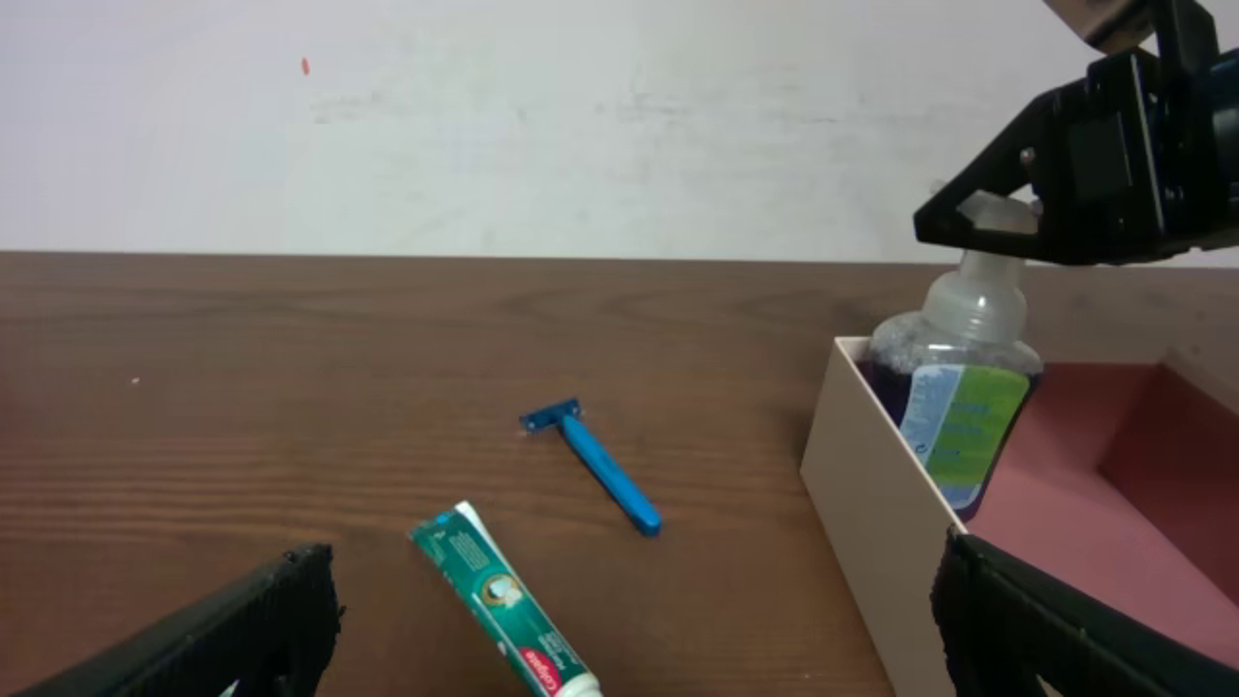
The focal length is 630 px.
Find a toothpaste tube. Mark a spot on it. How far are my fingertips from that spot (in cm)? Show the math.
Where the fingertips would meet: pixel (616, 572), depth ≈ 9.5 cm
Toothpaste tube: pixel (453, 541), depth ≈ 29.8 cm
Ahead = object depth - fingertip depth = 29.8 - 9.5 = 20.3 cm
Right of the fingertips ≈ -7.9 cm
Down from the fingertips ≈ 5.7 cm
Straight-line distance = √(ahead² + right² + down²) = √(20.3² + (-7.9)² + 5.7²) = 22.5 cm
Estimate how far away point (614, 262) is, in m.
0.614
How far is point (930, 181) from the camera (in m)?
0.604
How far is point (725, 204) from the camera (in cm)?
60.1
